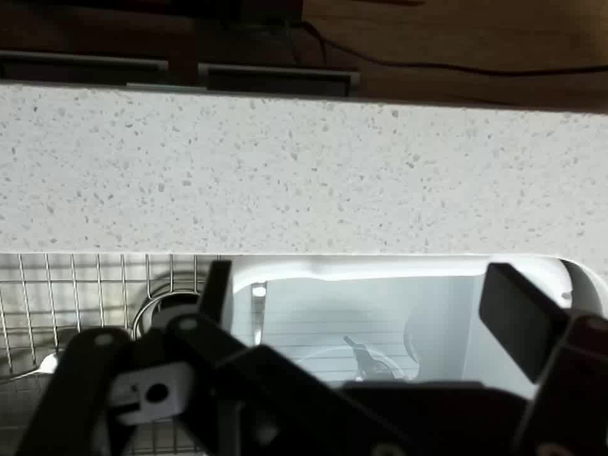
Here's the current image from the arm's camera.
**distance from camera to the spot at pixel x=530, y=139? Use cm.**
28.2 centimeters

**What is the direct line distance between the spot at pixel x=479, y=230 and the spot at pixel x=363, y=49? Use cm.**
74.9 centimeters

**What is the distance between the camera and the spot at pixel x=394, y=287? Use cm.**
52.9 centimeters

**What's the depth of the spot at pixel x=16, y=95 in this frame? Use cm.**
23.2 centimeters

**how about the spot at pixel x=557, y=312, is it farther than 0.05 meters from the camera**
Yes

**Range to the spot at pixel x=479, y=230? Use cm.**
29.5 centimeters

